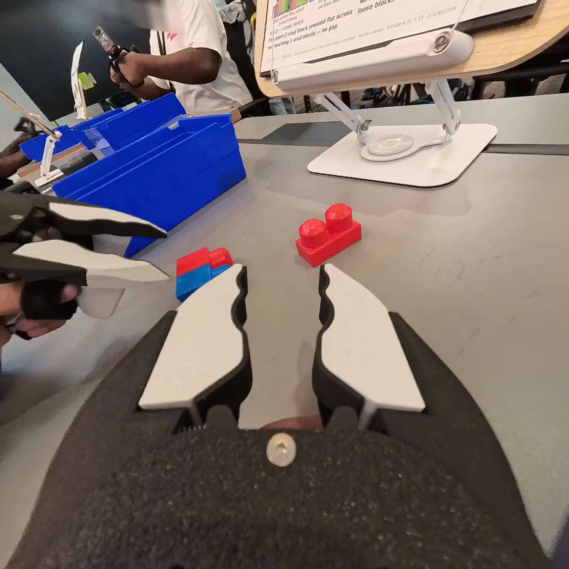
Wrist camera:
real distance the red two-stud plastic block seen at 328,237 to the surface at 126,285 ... 0.184 meters.
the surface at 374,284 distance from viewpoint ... 0.213 meters.
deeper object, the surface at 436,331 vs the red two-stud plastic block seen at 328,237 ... The red two-stud plastic block seen at 328,237.
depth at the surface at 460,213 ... 0.240 meters.
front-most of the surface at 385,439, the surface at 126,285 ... The surface at 385,439.
